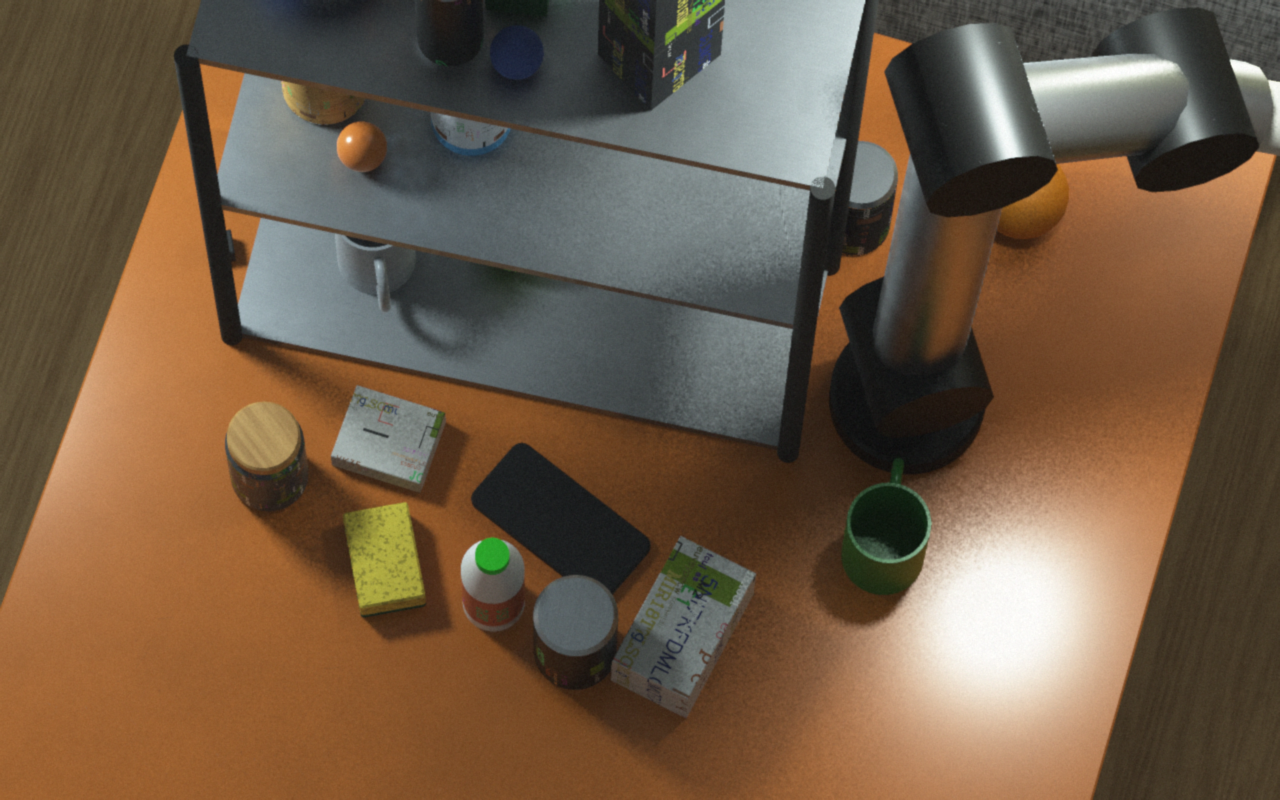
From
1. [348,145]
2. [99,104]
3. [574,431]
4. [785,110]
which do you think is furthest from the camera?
[99,104]

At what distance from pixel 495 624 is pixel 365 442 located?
0.206m

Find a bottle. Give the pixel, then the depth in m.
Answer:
(493, 584), 4.503 m

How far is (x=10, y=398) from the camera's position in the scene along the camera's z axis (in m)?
5.649

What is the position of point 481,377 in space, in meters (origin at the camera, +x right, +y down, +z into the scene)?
(-0.143, -0.020, 4.673)

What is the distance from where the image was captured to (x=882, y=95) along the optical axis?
4.786 metres

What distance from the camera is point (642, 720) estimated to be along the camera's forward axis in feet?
15.019

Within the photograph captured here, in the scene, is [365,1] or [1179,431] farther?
[1179,431]

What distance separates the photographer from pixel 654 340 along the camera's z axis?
4.688 metres

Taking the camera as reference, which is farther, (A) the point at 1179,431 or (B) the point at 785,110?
(A) the point at 1179,431

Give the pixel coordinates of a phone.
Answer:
(559, 519)

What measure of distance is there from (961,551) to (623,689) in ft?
1.082

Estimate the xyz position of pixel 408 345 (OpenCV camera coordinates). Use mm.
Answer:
(-210, -49, 4683)

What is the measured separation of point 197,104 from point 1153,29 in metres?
0.784

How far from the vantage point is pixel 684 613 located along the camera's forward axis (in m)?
4.549

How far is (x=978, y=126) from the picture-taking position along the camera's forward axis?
401.8 cm

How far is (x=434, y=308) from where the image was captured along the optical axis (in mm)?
4695

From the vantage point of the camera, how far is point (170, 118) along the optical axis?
576.5 cm

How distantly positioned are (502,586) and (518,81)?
22.91 inches
